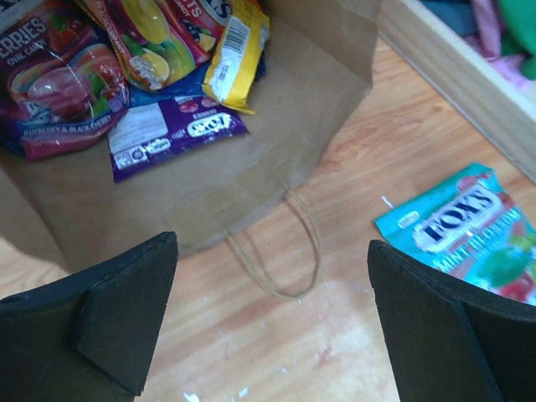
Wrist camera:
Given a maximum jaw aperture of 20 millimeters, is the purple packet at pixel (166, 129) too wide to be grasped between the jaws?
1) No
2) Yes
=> 2
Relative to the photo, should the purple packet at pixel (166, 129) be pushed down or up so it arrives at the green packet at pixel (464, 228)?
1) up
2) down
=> 2
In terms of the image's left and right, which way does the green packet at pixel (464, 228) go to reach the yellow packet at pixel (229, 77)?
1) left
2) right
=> 1
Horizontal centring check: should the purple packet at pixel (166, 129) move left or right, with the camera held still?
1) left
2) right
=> 2
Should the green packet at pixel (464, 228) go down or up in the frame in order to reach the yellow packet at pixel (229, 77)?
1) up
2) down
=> 1
